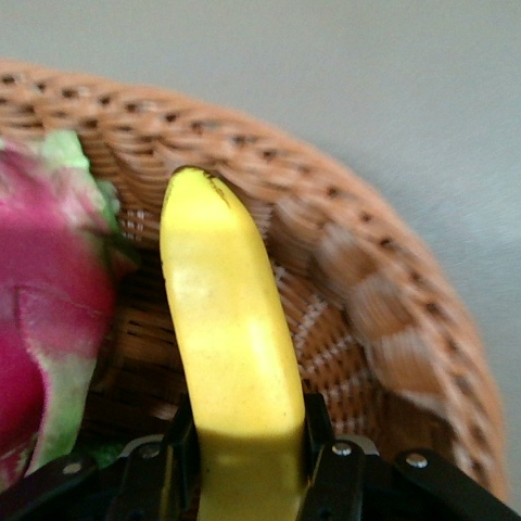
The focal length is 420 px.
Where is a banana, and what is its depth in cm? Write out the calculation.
Pixel: (230, 325)
Edge pixels: (180, 352), (288, 336)
Apparent span = √((288 − 180)² + (352 − 336)²) = 109 px
Physical span ≈ 3.4 cm
Depth = focal length × physical span ÷ apparent span = 420 × 3.4 ÷ 109 = 13.1 cm
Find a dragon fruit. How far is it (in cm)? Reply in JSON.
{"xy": [33, 255], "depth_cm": 13.2}
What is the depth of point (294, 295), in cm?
17.4
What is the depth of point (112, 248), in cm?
15.8
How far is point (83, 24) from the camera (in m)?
0.211
